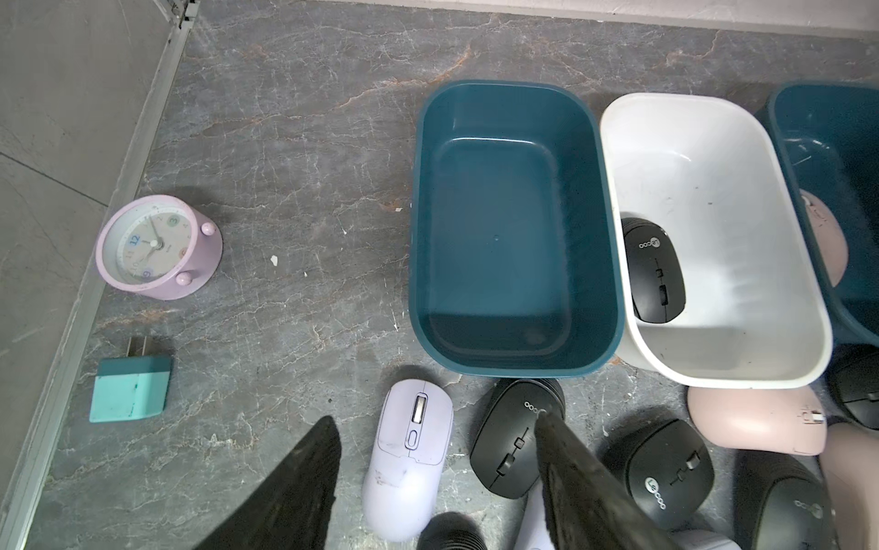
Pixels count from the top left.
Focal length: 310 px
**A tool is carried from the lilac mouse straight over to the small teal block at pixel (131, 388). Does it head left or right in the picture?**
left

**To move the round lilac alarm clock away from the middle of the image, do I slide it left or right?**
left

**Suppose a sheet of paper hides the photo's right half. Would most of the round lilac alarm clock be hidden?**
no

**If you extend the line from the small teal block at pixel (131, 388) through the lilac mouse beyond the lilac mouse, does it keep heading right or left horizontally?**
right

